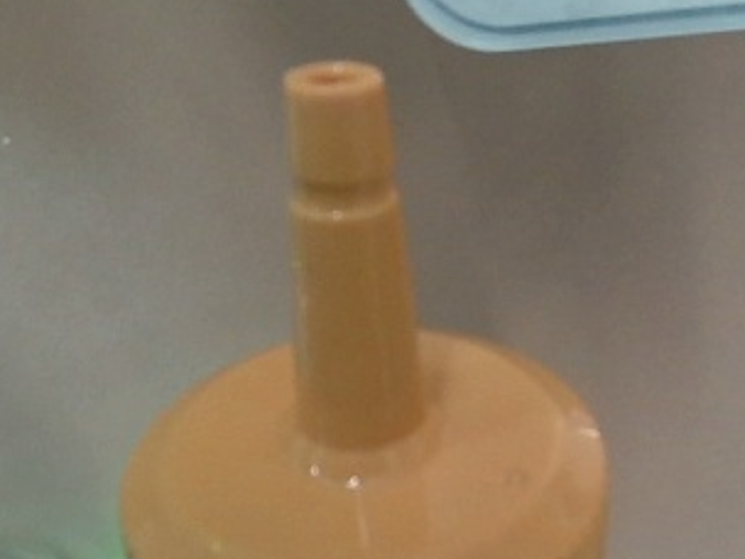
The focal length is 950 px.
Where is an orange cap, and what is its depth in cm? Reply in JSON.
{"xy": [361, 518], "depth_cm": 8.8}
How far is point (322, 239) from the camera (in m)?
0.08
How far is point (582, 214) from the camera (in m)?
0.28
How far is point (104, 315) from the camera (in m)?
0.37
